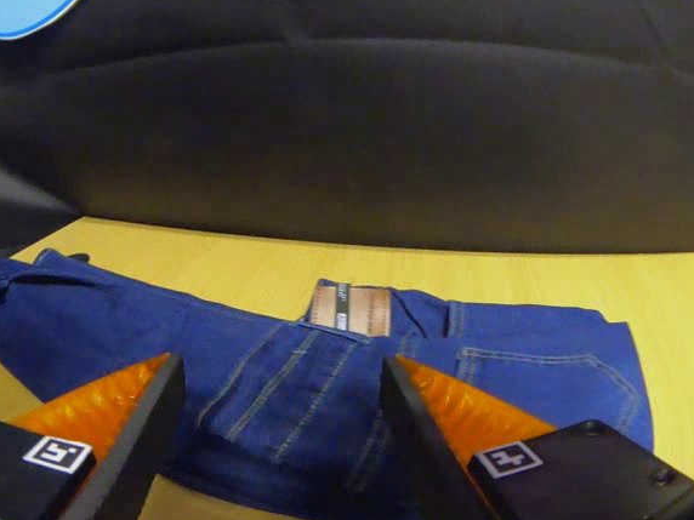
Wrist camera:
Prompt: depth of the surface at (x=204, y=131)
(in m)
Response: Around 0.390 metres.

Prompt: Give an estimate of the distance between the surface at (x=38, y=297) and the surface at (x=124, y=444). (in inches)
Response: Around 17.0 inches.

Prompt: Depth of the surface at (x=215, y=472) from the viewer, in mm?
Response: Around 213 millimetres.

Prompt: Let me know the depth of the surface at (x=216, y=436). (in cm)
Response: Around 22.6 centimetres.

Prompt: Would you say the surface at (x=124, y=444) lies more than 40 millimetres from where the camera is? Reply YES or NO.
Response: YES.

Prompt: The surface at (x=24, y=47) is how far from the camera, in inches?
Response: Around 12.1 inches.

